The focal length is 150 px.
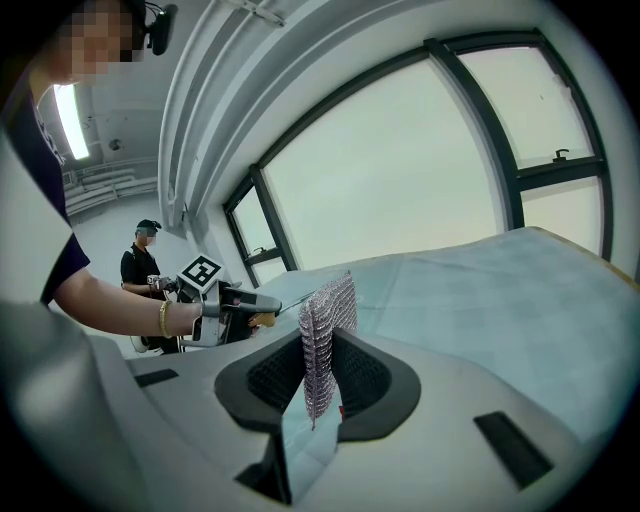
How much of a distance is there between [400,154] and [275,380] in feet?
3.34

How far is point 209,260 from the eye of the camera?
245 mm

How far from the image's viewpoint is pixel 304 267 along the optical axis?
4.846 feet

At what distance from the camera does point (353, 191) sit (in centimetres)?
94.1

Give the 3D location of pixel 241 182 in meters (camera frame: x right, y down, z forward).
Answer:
(-0.892, -0.837, 1.517)

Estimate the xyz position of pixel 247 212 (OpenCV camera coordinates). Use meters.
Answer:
(-0.877, -0.525, 1.701)

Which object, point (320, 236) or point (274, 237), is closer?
point (320, 236)

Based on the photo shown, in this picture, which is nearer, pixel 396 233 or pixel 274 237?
pixel 396 233

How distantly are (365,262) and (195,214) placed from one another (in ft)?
9.00

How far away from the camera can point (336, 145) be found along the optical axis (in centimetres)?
88.7

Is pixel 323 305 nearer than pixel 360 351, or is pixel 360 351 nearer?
pixel 360 351

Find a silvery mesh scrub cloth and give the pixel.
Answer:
(327, 324)

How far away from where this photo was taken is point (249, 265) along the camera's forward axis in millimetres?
2046

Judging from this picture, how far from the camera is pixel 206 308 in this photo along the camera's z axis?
0.20m

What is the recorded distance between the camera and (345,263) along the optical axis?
77.4 centimetres

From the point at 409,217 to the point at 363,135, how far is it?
57.9cm

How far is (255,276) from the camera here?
207.9 cm

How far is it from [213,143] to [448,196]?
5.905 ft
